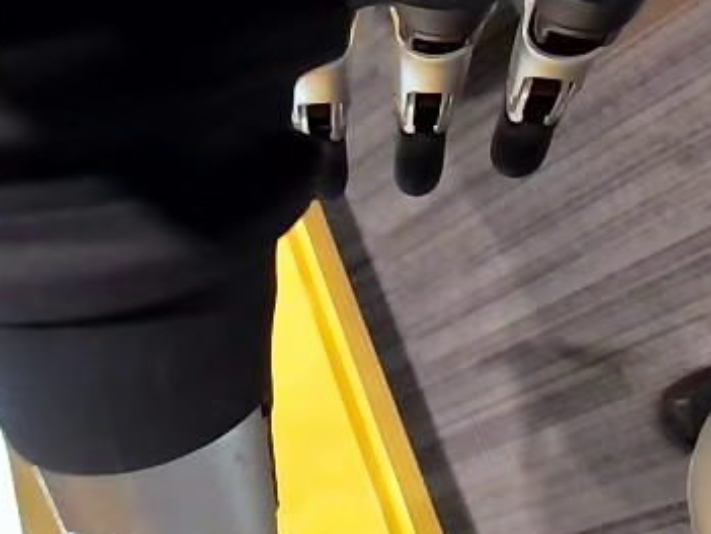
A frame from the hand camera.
Operator: The grey floor at (667, 183) closer than 27 centimeters to the lens? (yes/no)
Robot: no
Operator: The spot at pixel (353, 437) — depth? Report lengths in centimeters. A rough figure will do. Digits only.
Robot: 48
